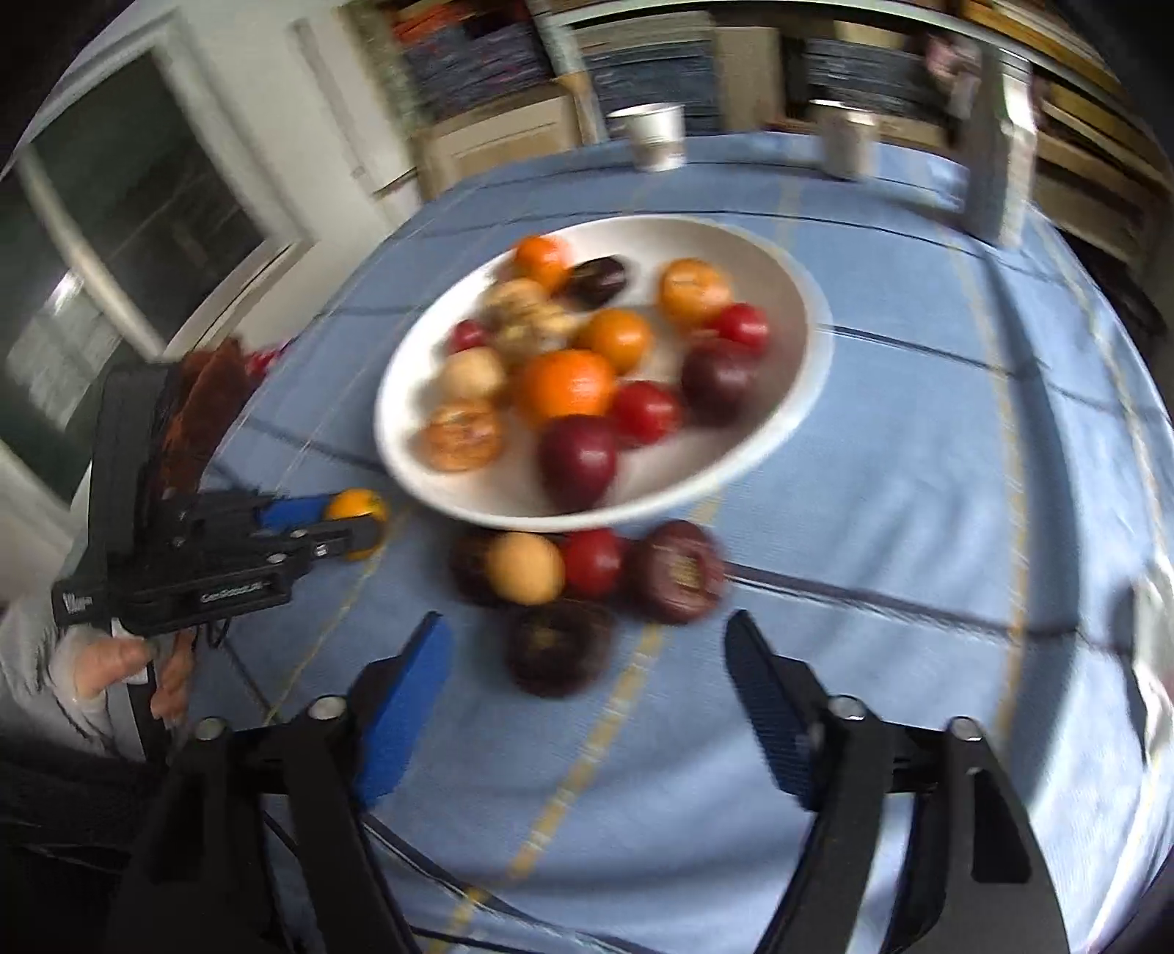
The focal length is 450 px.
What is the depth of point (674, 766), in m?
0.142
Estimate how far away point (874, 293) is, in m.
0.241
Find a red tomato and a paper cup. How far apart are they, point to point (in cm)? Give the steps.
Red tomato: at (646, 412), depth ~ 19.4 cm
Paper cup: at (654, 127), depth ~ 38.7 cm
Offset in the image plane ~ 39.5 cm
Depth offset = 38.7 - 19.4 = 19.3 cm
Straight-line distance = sqrt(offset in the image plane**2 + depth offset**2) = sqrt(39.5**2 + 19.3**2) = 44.0 cm
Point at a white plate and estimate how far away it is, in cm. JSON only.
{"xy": [658, 243], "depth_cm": 28.7}
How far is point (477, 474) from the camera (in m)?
0.229
